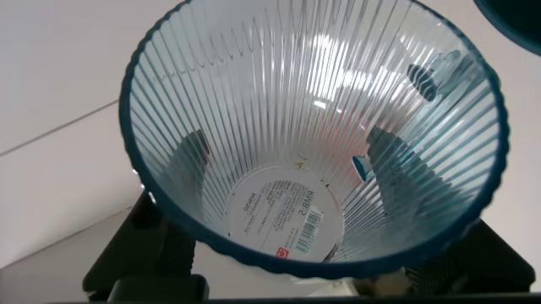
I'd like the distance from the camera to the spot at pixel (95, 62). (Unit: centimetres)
41.0 centimetres
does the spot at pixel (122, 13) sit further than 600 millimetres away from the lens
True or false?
False
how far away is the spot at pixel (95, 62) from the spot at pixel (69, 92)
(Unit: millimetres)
67 millimetres
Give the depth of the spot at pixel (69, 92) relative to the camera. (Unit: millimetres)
424 millimetres
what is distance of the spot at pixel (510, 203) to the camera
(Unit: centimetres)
26.8 centimetres
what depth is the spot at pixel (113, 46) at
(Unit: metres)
0.400 metres
